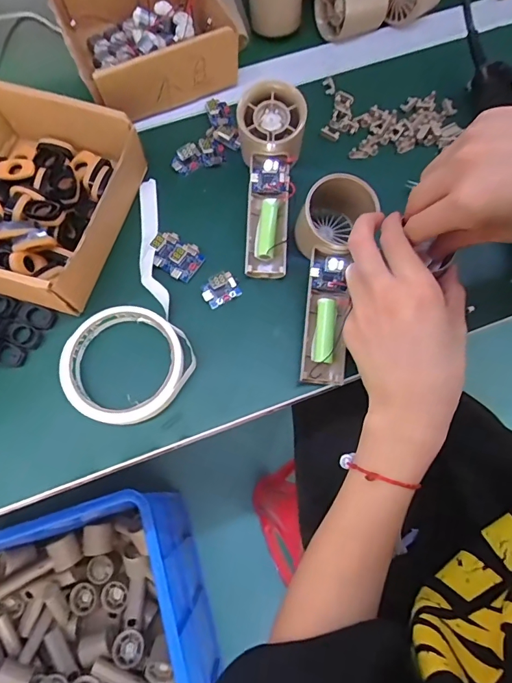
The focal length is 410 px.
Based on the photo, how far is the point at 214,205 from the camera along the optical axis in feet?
1.260

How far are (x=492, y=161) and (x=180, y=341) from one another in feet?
0.781

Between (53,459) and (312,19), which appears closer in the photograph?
(53,459)

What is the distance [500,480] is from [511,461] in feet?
0.096

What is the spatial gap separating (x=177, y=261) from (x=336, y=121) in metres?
0.212

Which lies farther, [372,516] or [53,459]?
[53,459]

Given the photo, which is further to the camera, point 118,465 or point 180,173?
point 180,173

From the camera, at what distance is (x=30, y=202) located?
0.349 meters

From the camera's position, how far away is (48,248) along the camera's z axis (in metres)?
0.346

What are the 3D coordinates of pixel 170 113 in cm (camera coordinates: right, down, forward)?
(-8.5, -22.7, 40.9)

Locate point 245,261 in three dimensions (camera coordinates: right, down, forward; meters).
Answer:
(-0.009, -0.069, 0.356)

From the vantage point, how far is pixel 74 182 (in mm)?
370

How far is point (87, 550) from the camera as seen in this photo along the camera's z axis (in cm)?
83.7

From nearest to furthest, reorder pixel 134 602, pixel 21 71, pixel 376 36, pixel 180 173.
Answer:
pixel 180 173 < pixel 376 36 < pixel 21 71 < pixel 134 602

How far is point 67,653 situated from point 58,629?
4.6cm

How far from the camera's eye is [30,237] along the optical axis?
33.2 cm

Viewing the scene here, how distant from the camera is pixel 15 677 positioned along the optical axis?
0.740 meters

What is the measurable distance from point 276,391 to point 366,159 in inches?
9.44

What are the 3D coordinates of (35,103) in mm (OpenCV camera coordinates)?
(-192, -207, 358)

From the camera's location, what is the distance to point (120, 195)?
1.139ft

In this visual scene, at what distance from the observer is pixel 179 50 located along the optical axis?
365 mm

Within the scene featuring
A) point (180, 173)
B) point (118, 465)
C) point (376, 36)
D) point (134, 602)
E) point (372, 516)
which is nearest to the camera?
point (372, 516)

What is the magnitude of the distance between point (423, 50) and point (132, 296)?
1.329 ft
